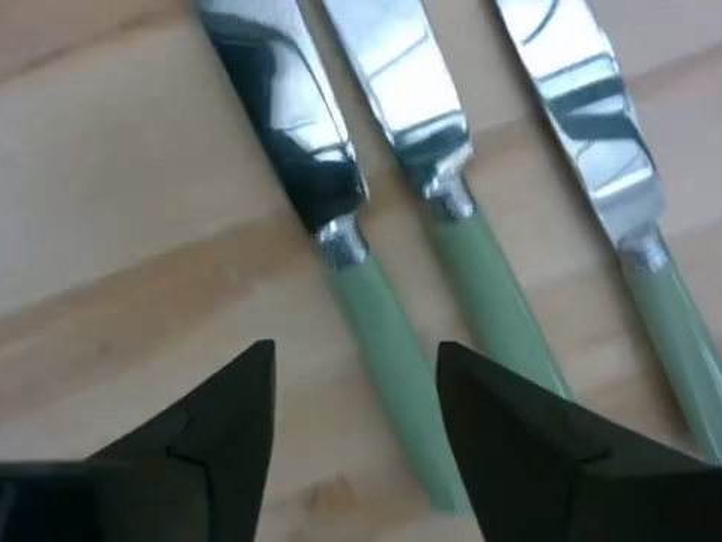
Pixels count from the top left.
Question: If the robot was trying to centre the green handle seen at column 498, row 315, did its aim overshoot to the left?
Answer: yes

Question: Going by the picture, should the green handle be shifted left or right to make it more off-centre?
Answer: right

